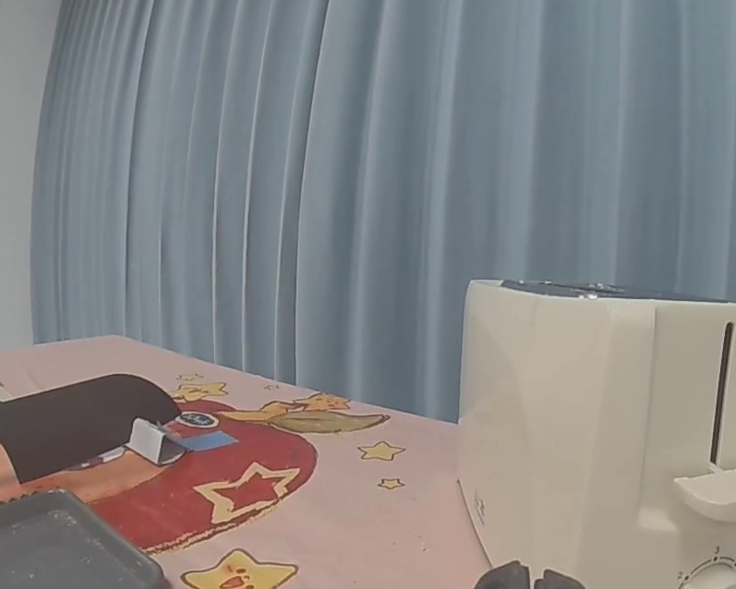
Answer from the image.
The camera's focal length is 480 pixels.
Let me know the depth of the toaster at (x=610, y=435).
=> Roughly 14.2cm.
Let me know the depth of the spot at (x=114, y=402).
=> Roughly 41.5cm.
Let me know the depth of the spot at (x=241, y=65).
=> Roughly 154.3cm.
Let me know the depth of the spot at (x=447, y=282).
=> Roughly 103.2cm.
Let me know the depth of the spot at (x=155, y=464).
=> Roughly 39.6cm.
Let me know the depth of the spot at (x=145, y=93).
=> Roughly 201.1cm.
